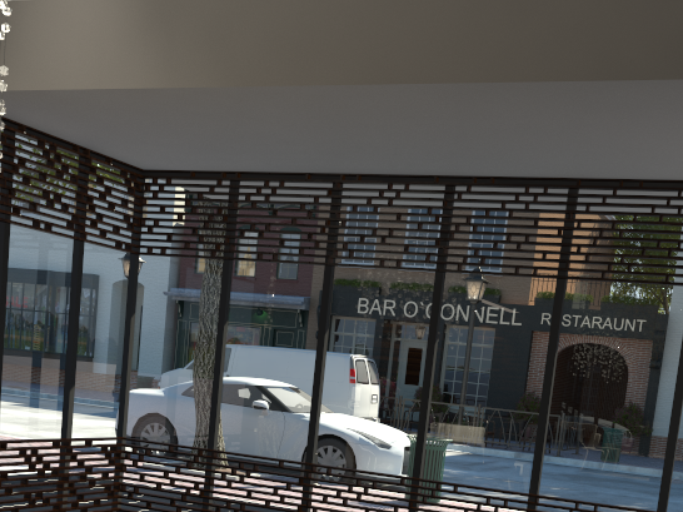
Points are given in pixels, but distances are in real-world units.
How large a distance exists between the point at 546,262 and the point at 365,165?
4.63ft

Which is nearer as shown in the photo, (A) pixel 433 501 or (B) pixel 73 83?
(B) pixel 73 83

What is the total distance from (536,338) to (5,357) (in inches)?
146

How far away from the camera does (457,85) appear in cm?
563

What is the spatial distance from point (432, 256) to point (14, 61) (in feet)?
9.98

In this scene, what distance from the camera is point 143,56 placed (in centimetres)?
633

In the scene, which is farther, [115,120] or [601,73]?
[115,120]

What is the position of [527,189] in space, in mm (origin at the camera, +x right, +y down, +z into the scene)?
(1256, -421, 7703)

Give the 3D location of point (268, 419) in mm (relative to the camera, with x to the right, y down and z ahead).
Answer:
(-565, 1241, 8319)

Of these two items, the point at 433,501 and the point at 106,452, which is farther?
the point at 106,452

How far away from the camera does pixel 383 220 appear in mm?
8077

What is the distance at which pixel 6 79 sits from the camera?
22.0ft

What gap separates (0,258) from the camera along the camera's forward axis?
749cm

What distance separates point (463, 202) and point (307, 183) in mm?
1249

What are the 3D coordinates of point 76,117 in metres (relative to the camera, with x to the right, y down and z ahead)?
(-1.68, -0.85, 7.22)

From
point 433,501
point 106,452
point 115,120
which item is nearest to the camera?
point 115,120

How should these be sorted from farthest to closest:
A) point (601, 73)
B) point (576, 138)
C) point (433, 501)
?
point (433, 501) > point (576, 138) > point (601, 73)

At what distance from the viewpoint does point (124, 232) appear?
29.2 ft

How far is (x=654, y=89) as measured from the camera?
211 inches

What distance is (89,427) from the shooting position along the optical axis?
27.8ft

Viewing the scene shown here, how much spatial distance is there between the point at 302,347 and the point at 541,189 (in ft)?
6.77

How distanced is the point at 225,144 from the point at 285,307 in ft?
4.54

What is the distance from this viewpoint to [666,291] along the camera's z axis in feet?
24.0
